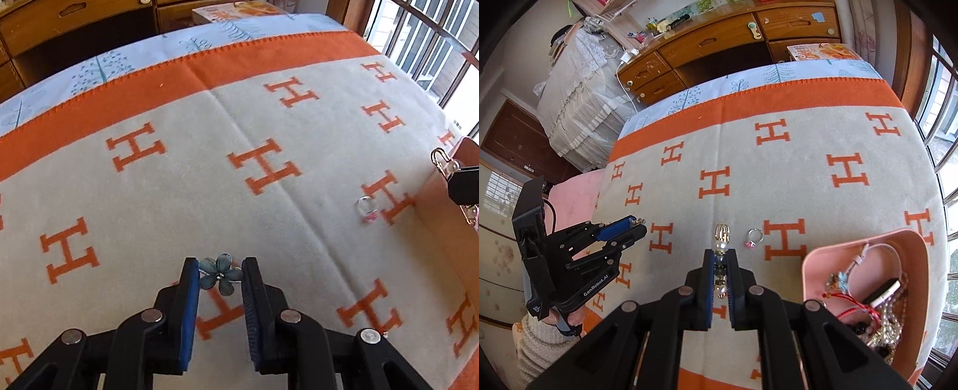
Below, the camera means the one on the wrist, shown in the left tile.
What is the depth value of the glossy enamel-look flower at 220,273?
~12.7 cm
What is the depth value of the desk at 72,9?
~51.1 cm
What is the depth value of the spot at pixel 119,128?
~22.8 cm
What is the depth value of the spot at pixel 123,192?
~19.6 cm
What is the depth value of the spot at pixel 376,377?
~4.9 cm
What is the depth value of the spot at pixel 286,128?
~24.1 cm
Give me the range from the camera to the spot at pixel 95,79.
~27.0 cm
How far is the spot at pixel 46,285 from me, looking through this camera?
~15.2 cm
